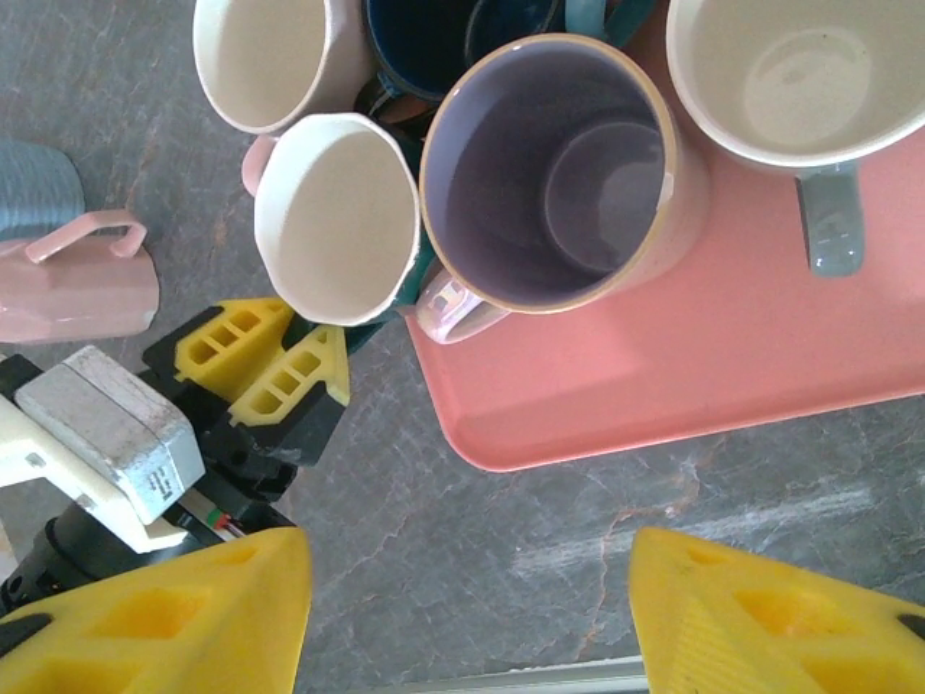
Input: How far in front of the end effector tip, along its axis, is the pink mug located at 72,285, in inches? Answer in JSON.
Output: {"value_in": 12.5}
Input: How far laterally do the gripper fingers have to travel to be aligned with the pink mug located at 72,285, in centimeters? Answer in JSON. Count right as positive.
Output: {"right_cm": -28.9}
